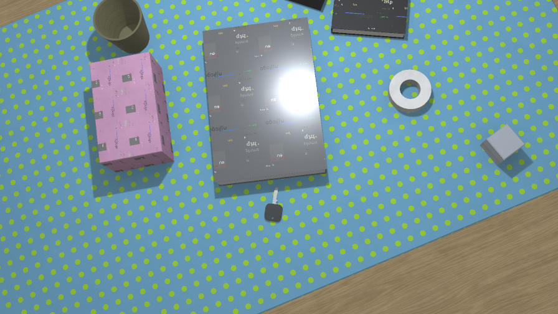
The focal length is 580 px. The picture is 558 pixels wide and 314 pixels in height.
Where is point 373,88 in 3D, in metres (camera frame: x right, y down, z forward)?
(0.151, -0.109, 0.933)

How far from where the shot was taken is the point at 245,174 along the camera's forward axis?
883 mm

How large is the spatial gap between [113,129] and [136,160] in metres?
0.058

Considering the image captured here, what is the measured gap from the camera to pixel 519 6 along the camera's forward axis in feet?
3.097

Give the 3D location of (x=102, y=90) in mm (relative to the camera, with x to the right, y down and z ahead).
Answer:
(-269, -101, 889)

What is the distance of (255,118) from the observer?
90.1cm

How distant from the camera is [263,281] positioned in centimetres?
88.0

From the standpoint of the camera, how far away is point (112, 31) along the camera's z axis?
961 millimetres

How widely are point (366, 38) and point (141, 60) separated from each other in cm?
36.1

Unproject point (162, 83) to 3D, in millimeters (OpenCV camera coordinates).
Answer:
(-190, -119, 948)

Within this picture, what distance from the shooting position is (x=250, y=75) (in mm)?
917

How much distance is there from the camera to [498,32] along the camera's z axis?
937 millimetres

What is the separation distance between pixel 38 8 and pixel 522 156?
1711 mm

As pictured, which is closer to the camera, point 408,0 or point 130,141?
point 130,141

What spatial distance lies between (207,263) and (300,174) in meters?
0.198

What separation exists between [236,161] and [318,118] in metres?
0.141

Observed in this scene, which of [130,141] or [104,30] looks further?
[104,30]

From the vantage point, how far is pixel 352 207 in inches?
35.19

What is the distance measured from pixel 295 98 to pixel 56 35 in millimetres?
432

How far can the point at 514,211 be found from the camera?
68.16 inches
